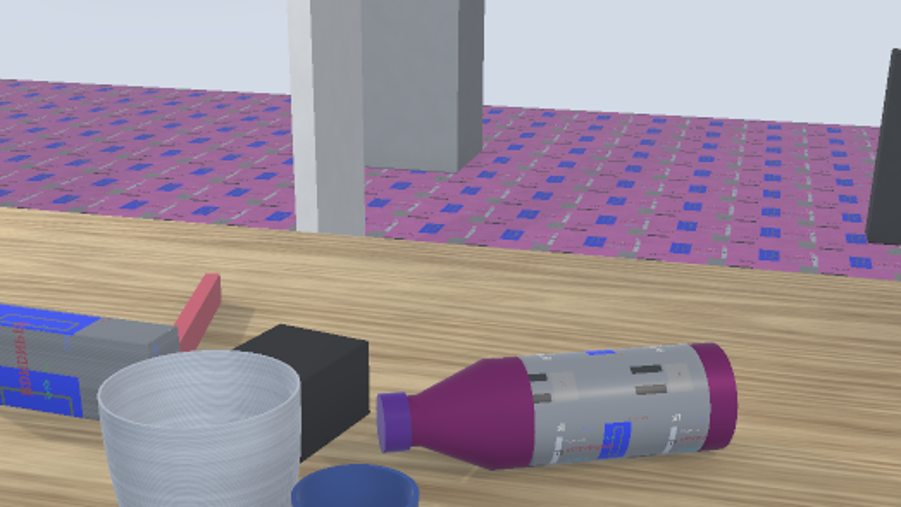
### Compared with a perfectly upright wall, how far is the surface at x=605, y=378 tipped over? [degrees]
53 degrees

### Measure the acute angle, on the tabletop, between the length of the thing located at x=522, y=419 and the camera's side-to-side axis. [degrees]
12 degrees

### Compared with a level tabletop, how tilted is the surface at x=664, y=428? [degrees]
85 degrees

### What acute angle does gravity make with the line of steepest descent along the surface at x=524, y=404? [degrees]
32 degrees

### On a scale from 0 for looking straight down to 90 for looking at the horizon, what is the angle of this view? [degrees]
73 degrees

